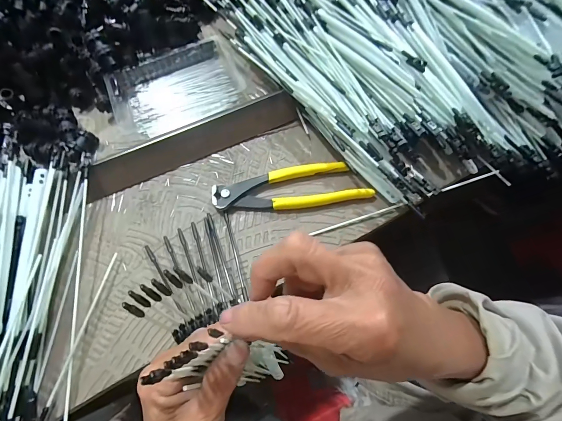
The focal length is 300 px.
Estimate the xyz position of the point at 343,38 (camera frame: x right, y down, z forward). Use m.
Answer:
(0.072, -0.197, 0.349)

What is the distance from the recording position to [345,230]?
1.048 feet

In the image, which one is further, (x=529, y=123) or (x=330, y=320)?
(x=529, y=123)

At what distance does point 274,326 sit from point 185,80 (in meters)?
0.362

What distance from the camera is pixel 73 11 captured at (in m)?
0.346

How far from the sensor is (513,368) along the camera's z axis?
0.217 meters

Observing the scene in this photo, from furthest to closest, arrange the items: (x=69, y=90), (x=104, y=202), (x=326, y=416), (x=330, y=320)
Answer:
(x=326, y=416)
(x=69, y=90)
(x=104, y=202)
(x=330, y=320)

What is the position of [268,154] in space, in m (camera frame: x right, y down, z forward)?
(-0.015, -0.065, 0.355)

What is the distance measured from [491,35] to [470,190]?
886 millimetres

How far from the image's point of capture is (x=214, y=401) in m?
0.190

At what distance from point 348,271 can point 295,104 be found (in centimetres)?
26.2

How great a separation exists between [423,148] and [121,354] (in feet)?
1.242

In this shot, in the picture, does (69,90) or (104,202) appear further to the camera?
(69,90)

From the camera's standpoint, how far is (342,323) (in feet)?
0.441

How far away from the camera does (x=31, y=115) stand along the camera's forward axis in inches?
14.32

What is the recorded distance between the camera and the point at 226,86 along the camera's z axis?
0.391 m

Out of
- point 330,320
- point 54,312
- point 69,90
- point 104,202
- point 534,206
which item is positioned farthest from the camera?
point 534,206

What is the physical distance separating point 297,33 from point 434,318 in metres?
0.334

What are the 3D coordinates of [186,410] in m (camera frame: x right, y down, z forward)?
(-0.061, 0.128, 0.196)

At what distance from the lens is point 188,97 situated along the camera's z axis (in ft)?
1.277

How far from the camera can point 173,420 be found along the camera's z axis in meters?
0.193

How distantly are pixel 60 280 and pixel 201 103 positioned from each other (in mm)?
252
